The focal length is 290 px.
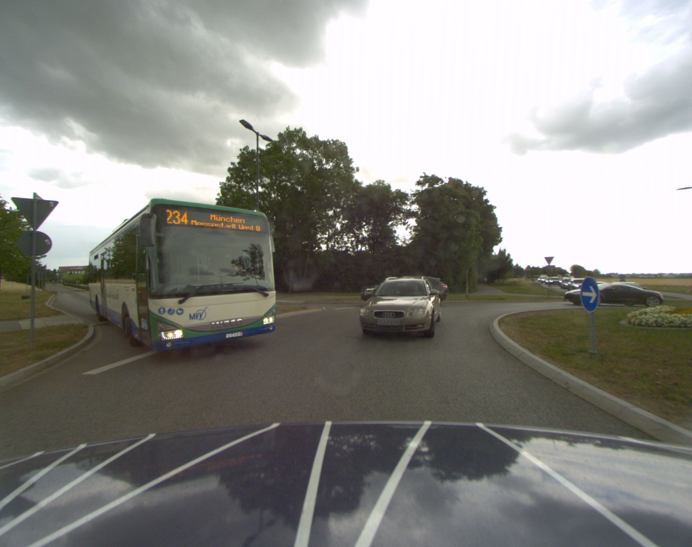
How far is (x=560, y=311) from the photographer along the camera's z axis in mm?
13098

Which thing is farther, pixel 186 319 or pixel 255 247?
pixel 255 247

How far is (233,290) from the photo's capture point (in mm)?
5765

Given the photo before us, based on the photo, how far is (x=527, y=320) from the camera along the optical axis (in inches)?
404

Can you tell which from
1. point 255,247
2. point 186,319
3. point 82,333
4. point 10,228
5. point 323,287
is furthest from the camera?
point 323,287

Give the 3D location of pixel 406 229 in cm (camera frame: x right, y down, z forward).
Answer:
(858, -622, 4269)

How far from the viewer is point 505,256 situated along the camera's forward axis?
5680 centimetres

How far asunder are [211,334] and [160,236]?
1.92 meters

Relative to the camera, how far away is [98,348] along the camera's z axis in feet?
22.8

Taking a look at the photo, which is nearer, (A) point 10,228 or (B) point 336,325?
(B) point 336,325

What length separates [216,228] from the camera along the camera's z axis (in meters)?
5.65

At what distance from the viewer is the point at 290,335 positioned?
26.7 feet

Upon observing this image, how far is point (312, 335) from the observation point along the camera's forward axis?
316 inches

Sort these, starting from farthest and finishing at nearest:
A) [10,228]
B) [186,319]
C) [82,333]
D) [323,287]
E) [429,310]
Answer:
[323,287] > [10,228] > [82,333] > [429,310] > [186,319]

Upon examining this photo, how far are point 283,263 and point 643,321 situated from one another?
24875mm

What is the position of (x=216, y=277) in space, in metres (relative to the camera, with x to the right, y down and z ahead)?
(-3.05, 0.09, 6.72)

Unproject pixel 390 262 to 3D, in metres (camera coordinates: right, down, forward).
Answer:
(4.25, -1.07, 28.90)

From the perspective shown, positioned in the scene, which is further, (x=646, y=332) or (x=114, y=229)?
(x=114, y=229)

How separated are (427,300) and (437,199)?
76.8ft

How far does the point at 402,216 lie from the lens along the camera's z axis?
3961 cm

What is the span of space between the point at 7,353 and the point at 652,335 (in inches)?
546

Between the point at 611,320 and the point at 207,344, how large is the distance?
9.86m

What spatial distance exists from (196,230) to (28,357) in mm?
4679
